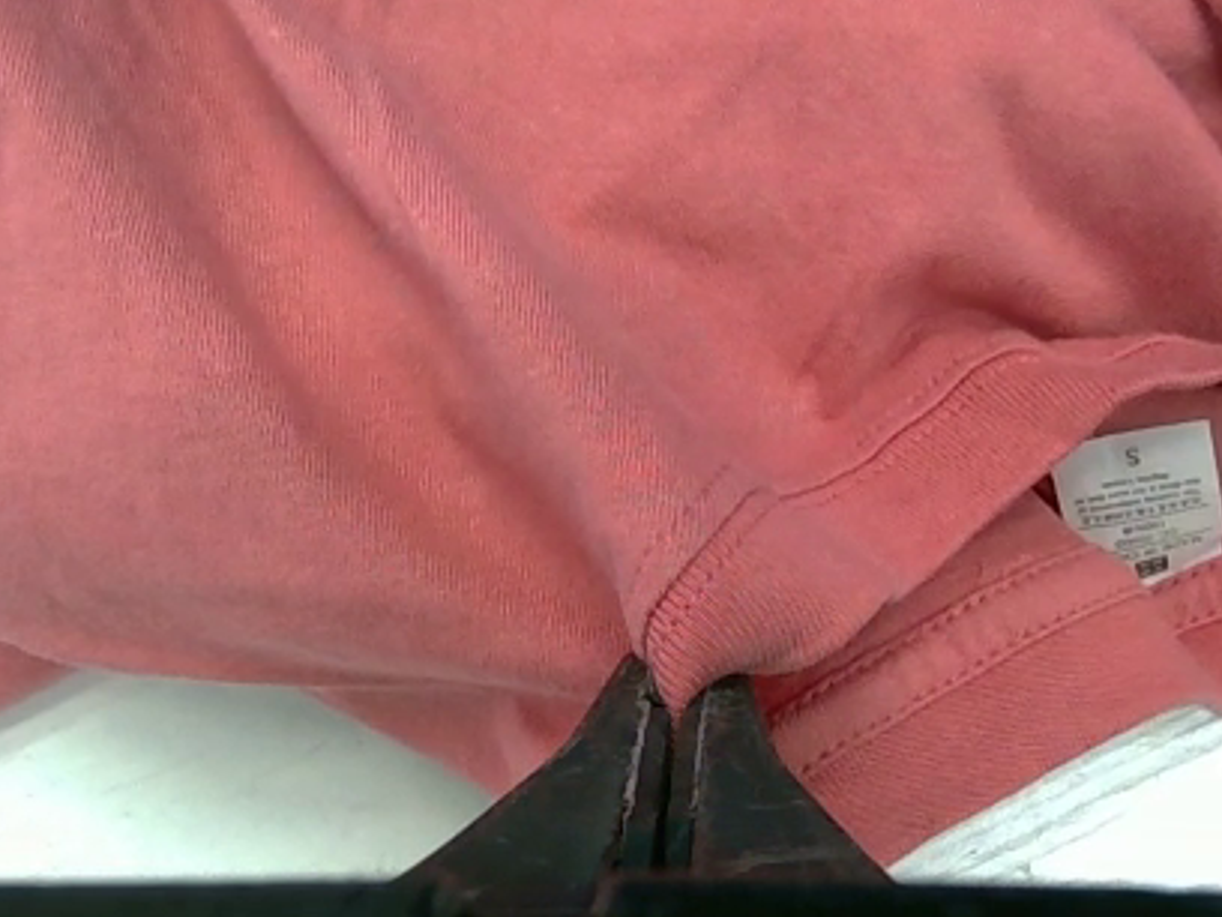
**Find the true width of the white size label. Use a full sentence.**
For the white size label, the width is 0.025 m.

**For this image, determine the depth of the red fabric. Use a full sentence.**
The red fabric has a depth from the camera of 0.159 m.

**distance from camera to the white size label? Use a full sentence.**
Measured from the camera, the white size label is 0.192 m away.

